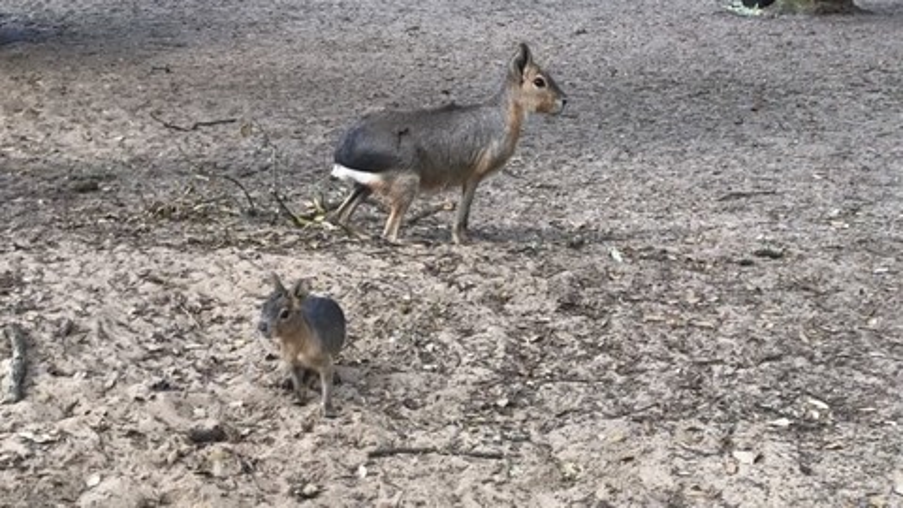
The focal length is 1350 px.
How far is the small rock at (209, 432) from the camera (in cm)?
428.1
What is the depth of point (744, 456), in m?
4.266
